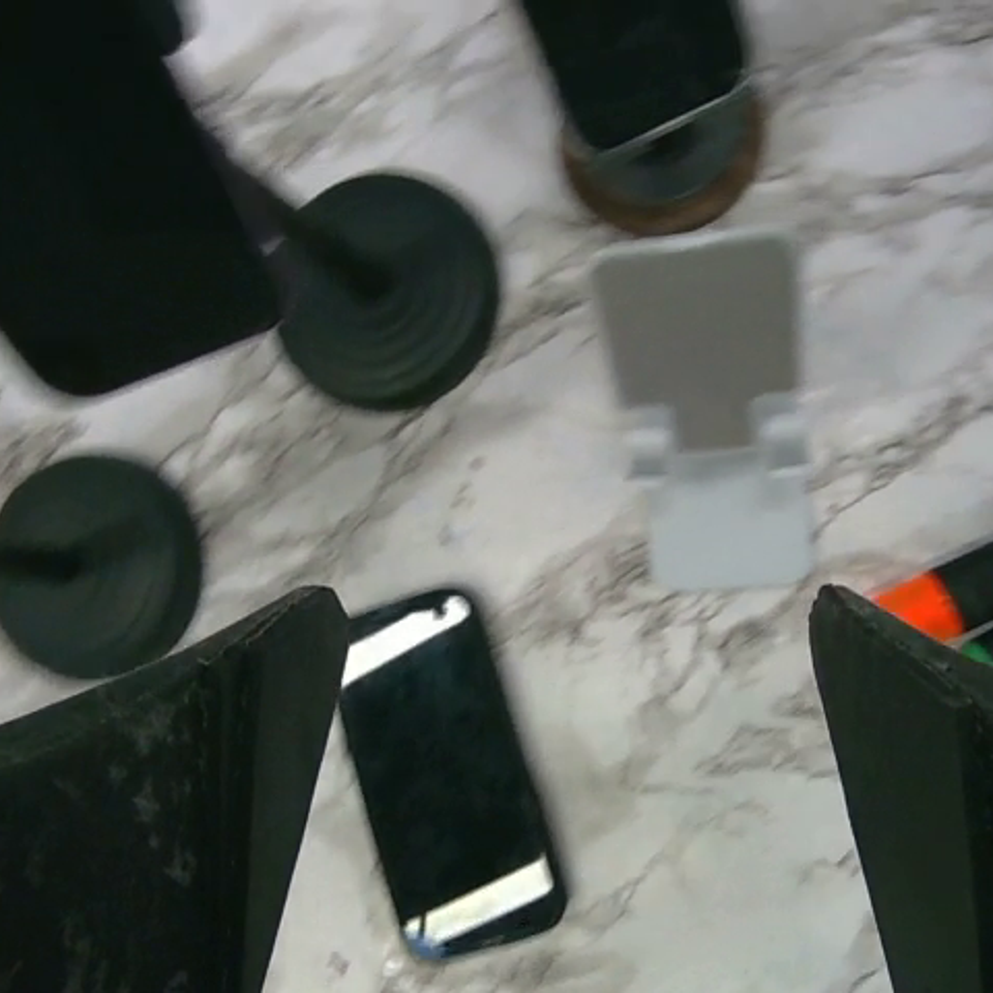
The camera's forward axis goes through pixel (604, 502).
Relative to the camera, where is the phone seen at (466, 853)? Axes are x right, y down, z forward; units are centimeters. [-5.8, 14.7, 33.9]
